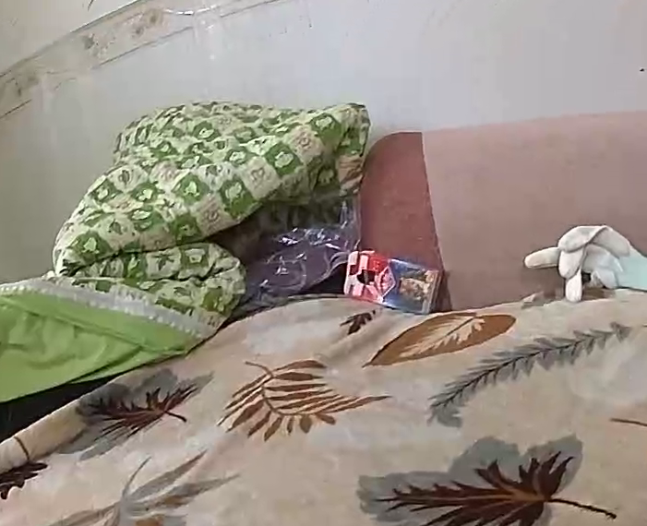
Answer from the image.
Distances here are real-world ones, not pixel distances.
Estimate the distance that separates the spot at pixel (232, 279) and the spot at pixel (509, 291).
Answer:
Roughly 0.335 m.
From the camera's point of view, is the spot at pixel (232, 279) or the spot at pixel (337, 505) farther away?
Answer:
The spot at pixel (232, 279).
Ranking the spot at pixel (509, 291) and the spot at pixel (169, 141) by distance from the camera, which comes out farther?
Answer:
The spot at pixel (169, 141).
